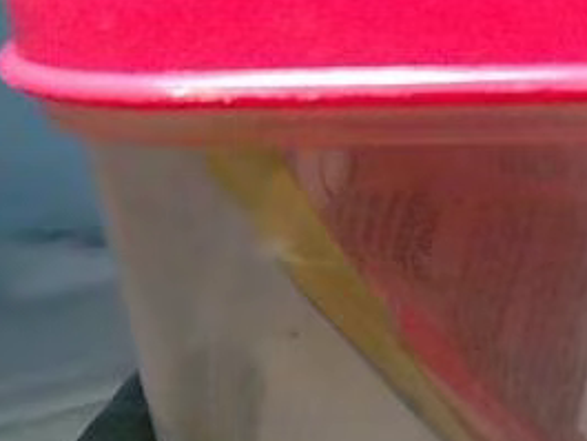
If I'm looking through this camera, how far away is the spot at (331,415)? 6.4 cm
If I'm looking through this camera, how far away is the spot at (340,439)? 6.5 cm
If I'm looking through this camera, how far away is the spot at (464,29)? 5.3 cm
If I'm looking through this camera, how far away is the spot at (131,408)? 7.8 cm
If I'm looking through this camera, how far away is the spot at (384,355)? 6.2 cm
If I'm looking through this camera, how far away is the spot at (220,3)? 5.5 cm
